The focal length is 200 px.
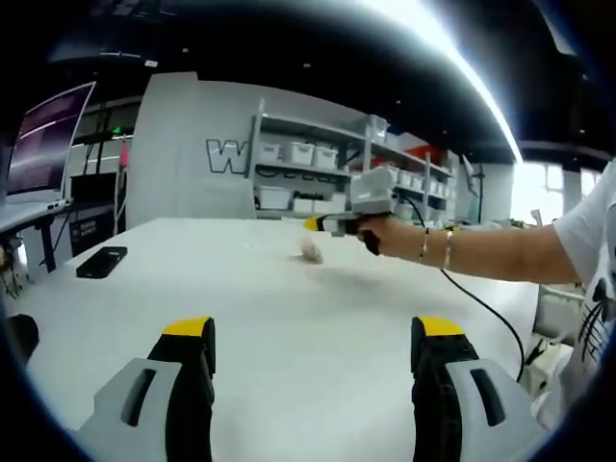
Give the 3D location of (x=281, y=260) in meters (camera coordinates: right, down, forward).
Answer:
(-0.066, 0.065, 0.459)

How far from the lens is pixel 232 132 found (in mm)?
2529

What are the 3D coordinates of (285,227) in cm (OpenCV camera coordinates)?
(-11.7, -1.9, 93.6)

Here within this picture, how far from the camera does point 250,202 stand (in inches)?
57.55

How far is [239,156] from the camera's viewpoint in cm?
265.9

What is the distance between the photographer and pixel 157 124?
6.108ft

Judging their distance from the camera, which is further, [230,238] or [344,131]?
[344,131]

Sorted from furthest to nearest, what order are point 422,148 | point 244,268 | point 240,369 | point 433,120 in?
point 422,148 → point 433,120 → point 244,268 → point 240,369

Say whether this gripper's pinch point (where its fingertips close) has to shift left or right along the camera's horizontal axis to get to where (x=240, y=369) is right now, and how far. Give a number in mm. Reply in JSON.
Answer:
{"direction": "left", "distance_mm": 59}

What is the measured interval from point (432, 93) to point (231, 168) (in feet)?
11.037

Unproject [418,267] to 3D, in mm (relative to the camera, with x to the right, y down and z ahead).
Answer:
(285, 94, 485)

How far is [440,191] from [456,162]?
1410 mm

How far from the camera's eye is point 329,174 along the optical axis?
120.48 inches

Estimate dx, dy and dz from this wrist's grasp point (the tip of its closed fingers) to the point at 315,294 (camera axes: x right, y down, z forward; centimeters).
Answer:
(1.0, 4.7, 18.6)

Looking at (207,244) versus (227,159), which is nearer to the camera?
(207,244)

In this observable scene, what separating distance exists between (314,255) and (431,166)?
424.2cm

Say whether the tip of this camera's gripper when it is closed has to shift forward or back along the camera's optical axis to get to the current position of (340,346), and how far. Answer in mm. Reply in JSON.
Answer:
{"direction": "forward", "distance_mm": 63}

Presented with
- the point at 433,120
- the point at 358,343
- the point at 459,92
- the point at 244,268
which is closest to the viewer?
the point at 358,343

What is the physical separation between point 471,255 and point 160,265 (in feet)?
1.762

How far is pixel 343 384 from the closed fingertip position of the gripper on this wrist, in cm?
8.4

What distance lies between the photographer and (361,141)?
2.838 meters

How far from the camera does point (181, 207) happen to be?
232.7 centimetres

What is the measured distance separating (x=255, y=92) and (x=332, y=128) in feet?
4.489

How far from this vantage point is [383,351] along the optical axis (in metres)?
0.177

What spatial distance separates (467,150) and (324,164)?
14.586 ft

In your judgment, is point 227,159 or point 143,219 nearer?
point 143,219

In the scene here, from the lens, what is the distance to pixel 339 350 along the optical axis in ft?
0.594
